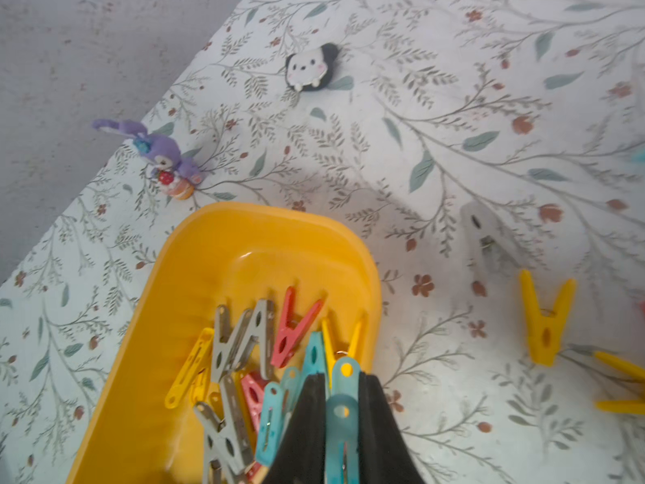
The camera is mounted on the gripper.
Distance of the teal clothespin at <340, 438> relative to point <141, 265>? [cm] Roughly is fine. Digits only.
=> 30
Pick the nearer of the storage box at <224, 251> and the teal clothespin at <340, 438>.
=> teal clothespin
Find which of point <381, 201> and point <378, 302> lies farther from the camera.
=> point <381, 201>
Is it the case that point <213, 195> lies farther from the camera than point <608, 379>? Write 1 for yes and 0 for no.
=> 1
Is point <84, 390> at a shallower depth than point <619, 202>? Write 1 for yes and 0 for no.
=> 0
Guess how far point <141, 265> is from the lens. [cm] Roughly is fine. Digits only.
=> 30
